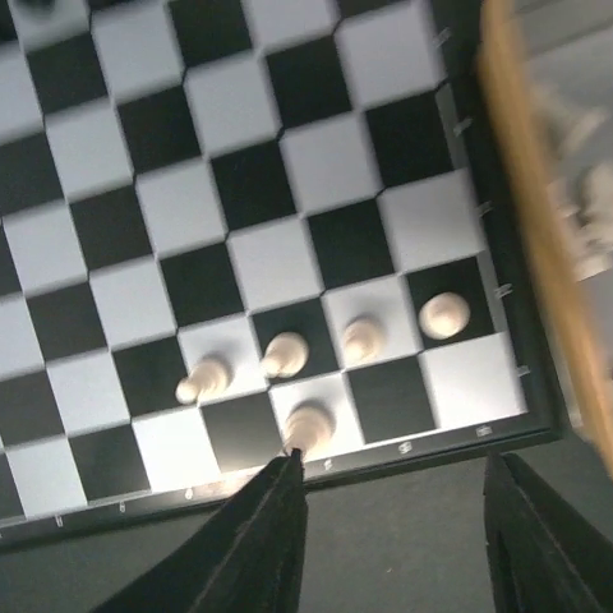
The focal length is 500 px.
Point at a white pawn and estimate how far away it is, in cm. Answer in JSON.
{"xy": [286, 354], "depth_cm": 18.9}
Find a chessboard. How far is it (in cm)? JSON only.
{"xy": [224, 175], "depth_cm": 19.5}
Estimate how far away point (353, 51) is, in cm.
18.6
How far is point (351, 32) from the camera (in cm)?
18.5
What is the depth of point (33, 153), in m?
0.203
